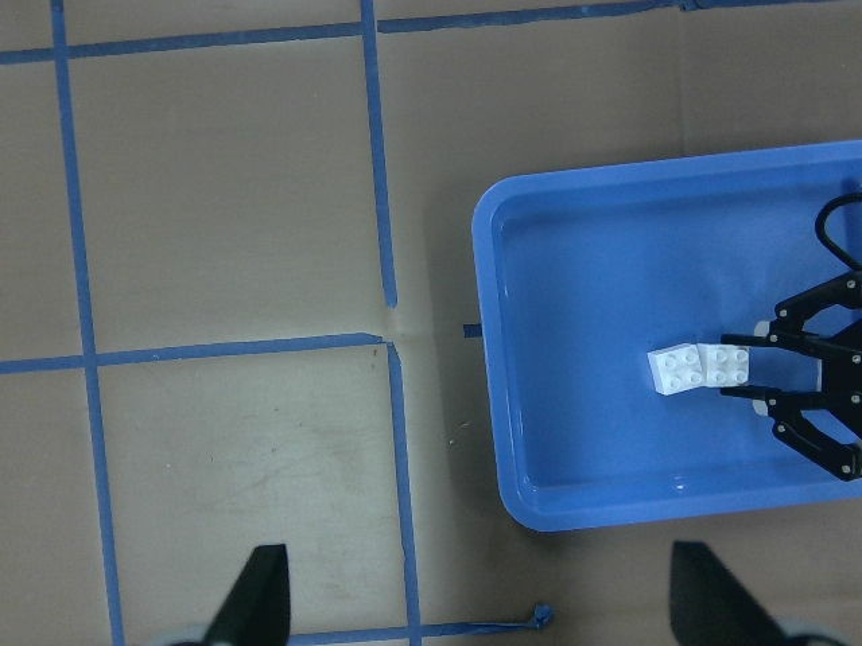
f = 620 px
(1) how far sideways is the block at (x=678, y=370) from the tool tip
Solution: right 6.8 in
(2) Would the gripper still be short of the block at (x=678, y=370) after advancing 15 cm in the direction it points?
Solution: yep
